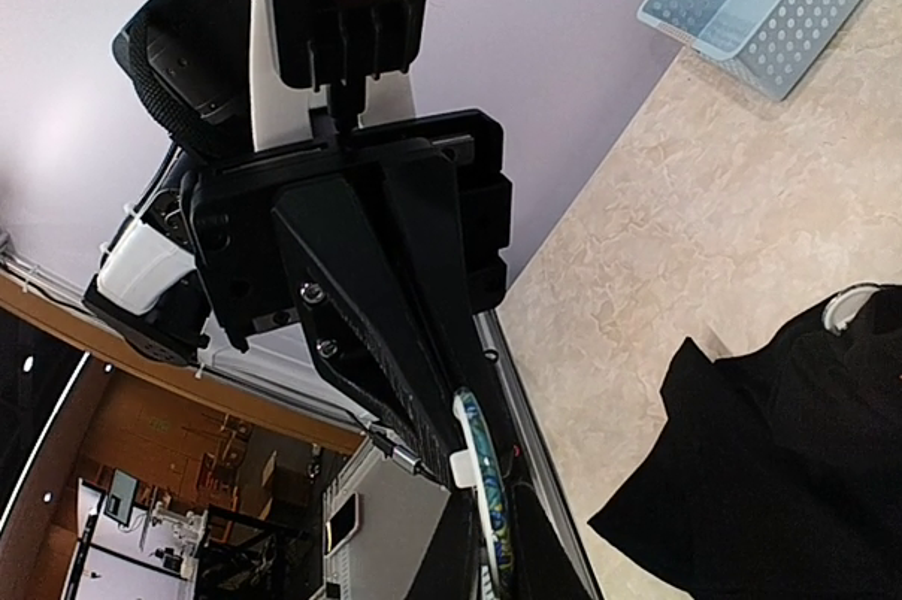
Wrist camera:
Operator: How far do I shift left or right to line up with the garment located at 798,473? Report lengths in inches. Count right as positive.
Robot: +7.4
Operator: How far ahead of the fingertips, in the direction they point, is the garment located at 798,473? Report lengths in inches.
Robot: 3.8
